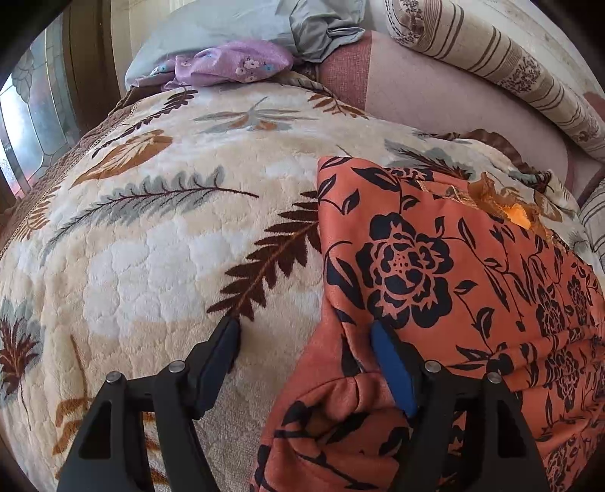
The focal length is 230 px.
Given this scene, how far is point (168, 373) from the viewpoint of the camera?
6.5 cm

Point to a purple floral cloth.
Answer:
(231, 66)

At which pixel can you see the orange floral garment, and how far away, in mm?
(435, 273), 130 mm

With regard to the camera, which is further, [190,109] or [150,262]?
[190,109]

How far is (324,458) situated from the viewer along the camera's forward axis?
6.9 cm

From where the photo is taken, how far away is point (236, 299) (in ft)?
0.414

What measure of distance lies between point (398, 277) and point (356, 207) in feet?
0.174

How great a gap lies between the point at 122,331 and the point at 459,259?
0.733ft

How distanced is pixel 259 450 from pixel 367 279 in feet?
0.340

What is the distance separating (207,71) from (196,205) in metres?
0.305

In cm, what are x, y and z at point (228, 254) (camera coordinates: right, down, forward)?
(-4.7, -0.3, 14.3)

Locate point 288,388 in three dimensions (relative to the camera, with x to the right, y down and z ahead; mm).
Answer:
(-6, 60, 96)

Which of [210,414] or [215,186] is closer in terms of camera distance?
[210,414]

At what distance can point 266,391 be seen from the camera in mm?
99

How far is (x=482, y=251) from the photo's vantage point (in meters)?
0.145

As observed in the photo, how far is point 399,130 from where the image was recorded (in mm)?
314

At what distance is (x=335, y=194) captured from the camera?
15.3 centimetres

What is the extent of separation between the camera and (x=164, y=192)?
176 mm

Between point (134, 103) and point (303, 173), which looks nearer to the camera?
point (303, 173)
